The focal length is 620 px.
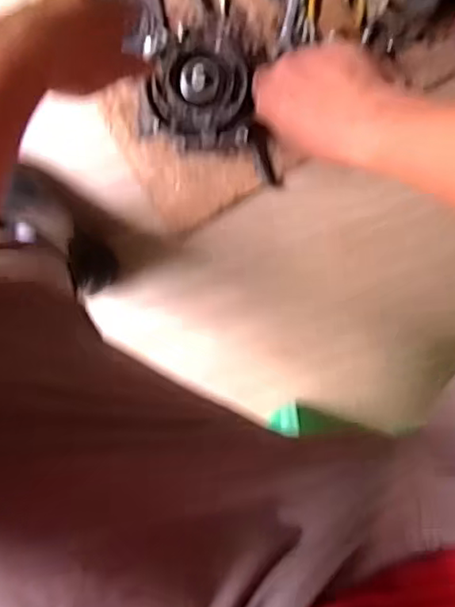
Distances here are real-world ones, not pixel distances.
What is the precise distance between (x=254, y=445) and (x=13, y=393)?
16.7 cm

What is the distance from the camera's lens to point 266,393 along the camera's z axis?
85.2cm

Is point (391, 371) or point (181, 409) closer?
point (181, 409)

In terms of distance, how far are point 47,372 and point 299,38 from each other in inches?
20.24

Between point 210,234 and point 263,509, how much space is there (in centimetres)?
41.6

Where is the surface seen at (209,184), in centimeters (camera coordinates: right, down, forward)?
(-2.2, -14.9, 76.4)

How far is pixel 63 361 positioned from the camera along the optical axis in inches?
15.44

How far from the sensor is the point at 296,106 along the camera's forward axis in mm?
403

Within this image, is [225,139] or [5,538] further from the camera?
[225,139]

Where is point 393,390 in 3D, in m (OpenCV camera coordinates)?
(0.217, 0.110, 0.825)

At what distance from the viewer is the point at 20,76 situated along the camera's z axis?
0.34 meters

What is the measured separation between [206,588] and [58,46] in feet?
1.10

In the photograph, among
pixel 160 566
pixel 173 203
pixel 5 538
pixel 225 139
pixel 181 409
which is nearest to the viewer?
pixel 5 538

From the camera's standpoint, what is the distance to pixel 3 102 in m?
0.33

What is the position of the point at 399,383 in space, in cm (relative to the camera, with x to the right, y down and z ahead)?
(22.4, 10.0, 82.1)

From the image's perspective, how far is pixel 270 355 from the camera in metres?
0.84

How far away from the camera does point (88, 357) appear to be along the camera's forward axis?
1.341 feet

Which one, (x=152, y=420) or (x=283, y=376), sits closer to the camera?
(x=152, y=420)

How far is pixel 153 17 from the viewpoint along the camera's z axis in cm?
72.7

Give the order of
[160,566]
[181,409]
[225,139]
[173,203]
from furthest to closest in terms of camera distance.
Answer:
[173,203] → [225,139] → [181,409] → [160,566]

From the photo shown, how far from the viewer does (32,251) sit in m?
0.62

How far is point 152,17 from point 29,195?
0.26 metres

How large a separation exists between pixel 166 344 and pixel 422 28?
0.51 metres
